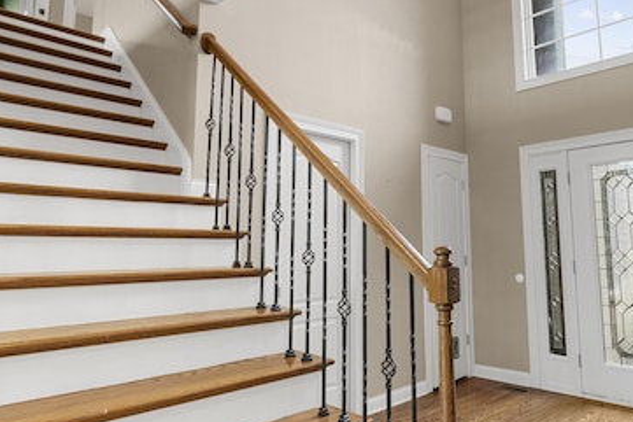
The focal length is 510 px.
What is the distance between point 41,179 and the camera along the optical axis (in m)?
2.71

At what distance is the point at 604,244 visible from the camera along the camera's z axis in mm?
3818

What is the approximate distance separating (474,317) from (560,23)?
2838 millimetres

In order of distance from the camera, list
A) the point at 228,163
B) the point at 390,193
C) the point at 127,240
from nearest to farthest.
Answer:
the point at 127,240 → the point at 228,163 → the point at 390,193

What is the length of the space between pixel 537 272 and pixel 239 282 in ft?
9.34

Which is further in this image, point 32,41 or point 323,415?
point 32,41

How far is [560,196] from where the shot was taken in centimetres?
409

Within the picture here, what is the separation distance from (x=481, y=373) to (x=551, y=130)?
2314 millimetres

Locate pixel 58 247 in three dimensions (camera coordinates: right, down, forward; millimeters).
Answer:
(-1058, 148, 2328)

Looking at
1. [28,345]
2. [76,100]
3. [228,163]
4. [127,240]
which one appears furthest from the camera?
[76,100]

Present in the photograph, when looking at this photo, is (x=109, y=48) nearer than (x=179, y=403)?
No

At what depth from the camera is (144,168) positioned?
119 inches

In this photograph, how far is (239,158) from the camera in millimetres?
2947

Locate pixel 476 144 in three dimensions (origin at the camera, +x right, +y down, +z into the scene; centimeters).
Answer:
(157, -65, 476)

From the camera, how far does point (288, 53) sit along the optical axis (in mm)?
3601

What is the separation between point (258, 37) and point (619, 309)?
3382 mm

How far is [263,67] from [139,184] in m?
1.13

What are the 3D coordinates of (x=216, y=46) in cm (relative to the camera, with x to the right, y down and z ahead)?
(-56, -96, 302)

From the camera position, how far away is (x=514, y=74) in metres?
4.47

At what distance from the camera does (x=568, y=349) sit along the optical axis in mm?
3989

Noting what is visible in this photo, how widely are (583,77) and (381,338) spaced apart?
273cm

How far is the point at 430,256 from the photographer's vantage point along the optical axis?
14.8 feet

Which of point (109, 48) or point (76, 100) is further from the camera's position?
point (109, 48)
